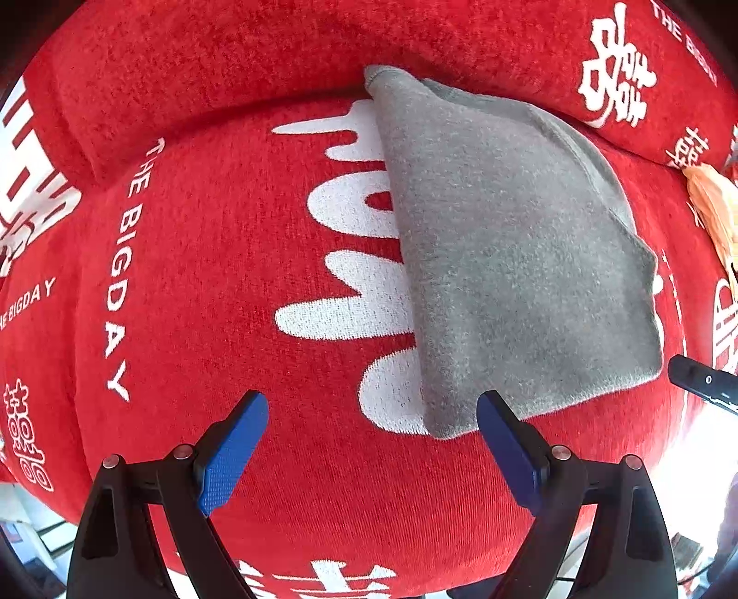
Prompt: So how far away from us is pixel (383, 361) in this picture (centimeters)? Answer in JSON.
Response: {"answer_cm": 19.5}

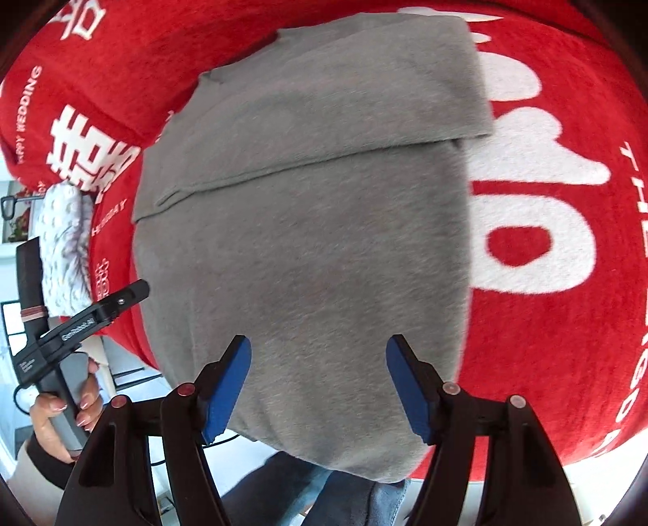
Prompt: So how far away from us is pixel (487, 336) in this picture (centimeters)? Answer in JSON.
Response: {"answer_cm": 12.4}

